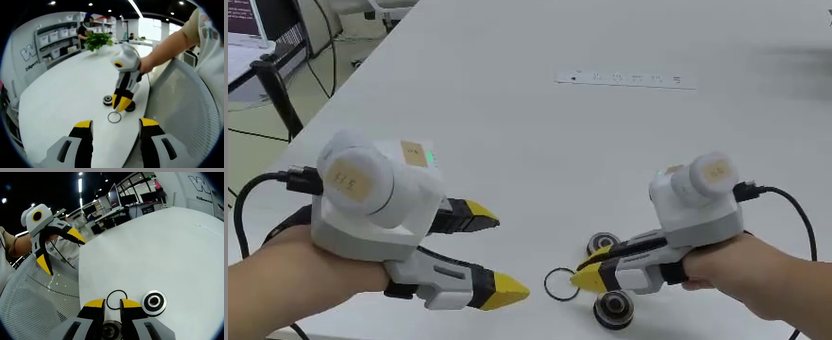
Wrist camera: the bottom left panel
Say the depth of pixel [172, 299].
approximately 9.2 cm
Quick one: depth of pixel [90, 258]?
approximately 32.5 cm
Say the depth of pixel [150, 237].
approximately 27.1 cm
